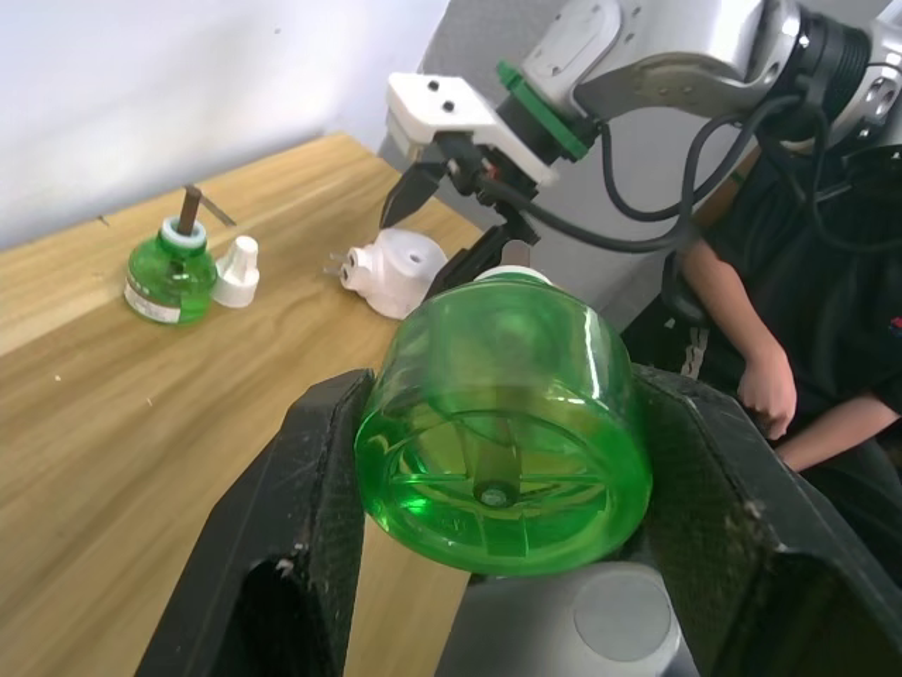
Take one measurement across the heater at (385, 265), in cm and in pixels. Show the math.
Actual size: about 6.1 cm
Edges: (361, 297), (412, 231)
Size in the image = sqrt((412 - 361)^2 + (297 - 231)^2) = 83 px
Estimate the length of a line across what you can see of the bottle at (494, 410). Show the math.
Actual size: about 4.9 cm
Edges: (474, 283), (520, 574)
Size in the image = sqrt((520 - 474)^2 + (574 - 283)^2) = 295 px
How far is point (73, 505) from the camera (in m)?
0.214
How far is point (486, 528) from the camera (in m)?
0.088
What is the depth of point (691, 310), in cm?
99.2
